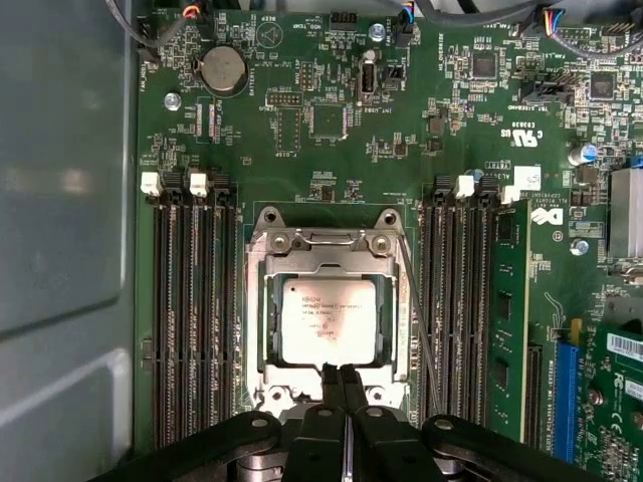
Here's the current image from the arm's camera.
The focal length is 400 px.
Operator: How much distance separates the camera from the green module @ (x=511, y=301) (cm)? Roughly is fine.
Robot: 17 cm
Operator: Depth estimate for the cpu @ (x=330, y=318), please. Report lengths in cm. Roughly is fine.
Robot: 18 cm
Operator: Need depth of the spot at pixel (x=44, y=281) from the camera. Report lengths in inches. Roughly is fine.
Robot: 5 in
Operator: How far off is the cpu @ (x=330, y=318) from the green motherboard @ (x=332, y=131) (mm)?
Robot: 88 mm
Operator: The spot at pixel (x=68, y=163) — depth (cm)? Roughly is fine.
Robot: 14 cm
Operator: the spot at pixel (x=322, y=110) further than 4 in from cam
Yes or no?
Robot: yes
